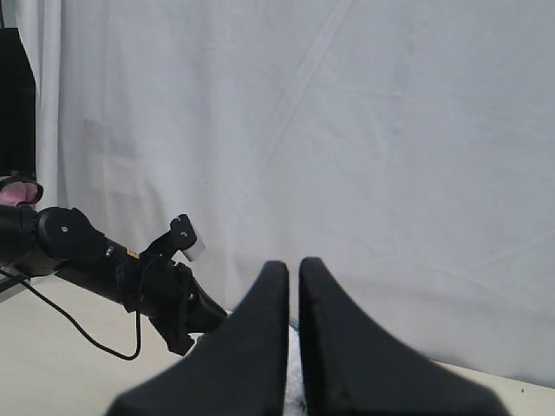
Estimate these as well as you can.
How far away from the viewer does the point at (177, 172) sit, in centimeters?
82 centimeters.
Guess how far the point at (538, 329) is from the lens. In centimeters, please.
Its depth is about 67 centimeters.
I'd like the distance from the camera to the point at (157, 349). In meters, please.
It's about 0.73 meters away.
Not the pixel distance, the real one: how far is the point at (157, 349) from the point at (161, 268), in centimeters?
Roughly 32 centimeters.
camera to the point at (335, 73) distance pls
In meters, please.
Its depth is about 0.68 meters.
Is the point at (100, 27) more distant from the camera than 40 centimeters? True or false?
True
